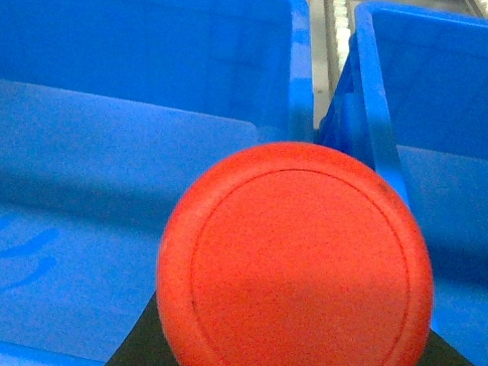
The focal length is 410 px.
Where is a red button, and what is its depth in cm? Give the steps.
Position in the image: (296, 266)
Opposite edges: (157, 262), (430, 262)
Apparent size = 430 - 157 = 273 px
True size ≈ 4.4 cm
Depth = focal length * true size / apparent size = 410 * 4.4 / 273 = 6.6 cm
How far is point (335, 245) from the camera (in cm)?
6.5
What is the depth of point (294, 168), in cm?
6.8
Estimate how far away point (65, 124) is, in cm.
42.7
